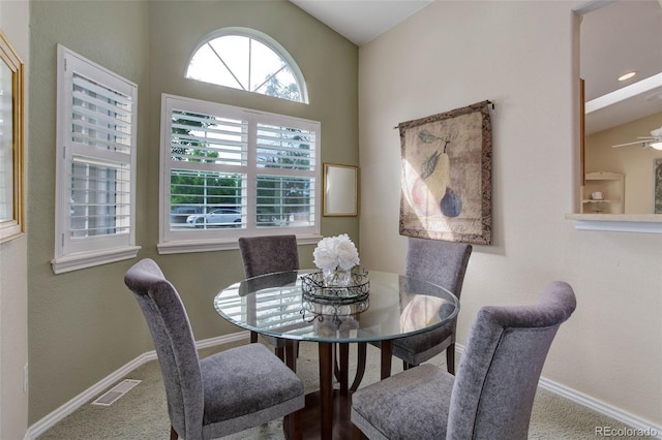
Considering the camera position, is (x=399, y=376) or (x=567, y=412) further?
(x=567, y=412)

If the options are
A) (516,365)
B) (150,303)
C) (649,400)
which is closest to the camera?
(516,365)

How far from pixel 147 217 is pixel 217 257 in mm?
702

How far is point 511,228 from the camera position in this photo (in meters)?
2.47

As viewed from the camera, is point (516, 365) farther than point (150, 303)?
No

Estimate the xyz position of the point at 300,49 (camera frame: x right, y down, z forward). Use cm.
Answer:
(-34, -193, 354)

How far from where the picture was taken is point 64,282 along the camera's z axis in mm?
1979

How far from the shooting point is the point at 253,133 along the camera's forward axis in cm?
320

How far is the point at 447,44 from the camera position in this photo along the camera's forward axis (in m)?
2.92

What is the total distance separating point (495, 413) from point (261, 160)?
2887 mm

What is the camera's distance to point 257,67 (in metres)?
3.34

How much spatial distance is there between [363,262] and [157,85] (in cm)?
283

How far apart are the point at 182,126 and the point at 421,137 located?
88.7 inches

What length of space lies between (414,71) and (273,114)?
153 centimetres

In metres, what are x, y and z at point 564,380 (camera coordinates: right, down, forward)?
(1.64, 1.13, 2.20)

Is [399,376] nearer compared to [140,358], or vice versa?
[399,376]

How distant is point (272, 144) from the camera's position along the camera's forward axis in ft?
11.0

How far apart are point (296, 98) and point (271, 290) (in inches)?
96.3

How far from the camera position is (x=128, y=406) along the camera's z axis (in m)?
2.05

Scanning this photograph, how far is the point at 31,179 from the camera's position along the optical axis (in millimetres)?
1777

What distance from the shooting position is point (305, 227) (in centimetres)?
360

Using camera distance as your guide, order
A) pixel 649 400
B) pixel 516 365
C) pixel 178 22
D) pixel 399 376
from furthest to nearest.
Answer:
pixel 178 22 > pixel 649 400 > pixel 399 376 > pixel 516 365

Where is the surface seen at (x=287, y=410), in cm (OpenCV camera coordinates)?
(-19, 84, 138)
